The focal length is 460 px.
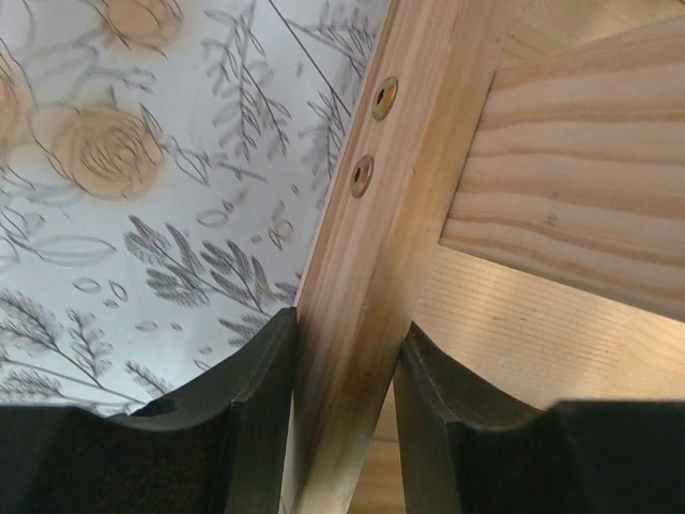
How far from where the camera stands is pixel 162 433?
0.138 ft

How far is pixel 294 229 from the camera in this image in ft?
0.520

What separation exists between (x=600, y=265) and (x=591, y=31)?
133 mm

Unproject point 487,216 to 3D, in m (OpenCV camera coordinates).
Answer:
(0.032, -0.009, 0.101)

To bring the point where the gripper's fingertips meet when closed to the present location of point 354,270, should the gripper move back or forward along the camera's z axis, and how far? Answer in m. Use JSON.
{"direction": "back", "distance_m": 0.032}

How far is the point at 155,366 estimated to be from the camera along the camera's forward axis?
0.499 feet

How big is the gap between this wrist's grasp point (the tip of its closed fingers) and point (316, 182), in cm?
4.8

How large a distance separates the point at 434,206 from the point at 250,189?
6.7cm

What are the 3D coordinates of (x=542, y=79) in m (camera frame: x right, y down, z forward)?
(0.042, -0.038, 0.096)

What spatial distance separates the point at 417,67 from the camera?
11.3 cm

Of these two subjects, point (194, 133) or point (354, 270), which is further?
point (194, 133)

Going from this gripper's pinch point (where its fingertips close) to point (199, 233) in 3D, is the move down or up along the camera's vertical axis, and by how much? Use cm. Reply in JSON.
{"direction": "up", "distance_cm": 2.8}

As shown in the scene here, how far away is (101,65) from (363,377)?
4.45 inches

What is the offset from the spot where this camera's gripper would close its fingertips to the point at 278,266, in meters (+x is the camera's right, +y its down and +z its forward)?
(-0.023, -0.017, 0.010)

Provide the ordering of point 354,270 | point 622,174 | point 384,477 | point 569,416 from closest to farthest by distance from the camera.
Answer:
point 569,416
point 622,174
point 354,270
point 384,477

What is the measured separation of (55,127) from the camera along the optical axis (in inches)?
5.14

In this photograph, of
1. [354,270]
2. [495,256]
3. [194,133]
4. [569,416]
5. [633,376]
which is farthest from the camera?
[633,376]

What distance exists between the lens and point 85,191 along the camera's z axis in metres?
0.136

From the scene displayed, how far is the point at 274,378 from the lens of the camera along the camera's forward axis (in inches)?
3.91

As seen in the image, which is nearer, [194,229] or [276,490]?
[276,490]

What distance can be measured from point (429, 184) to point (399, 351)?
42 mm

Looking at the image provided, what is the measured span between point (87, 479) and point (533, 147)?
93 mm

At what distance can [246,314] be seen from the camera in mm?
159

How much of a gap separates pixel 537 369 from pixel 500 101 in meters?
0.134

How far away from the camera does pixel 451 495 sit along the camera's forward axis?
0.063 meters

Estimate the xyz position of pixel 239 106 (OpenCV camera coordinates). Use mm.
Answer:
(-32, -47, 145)
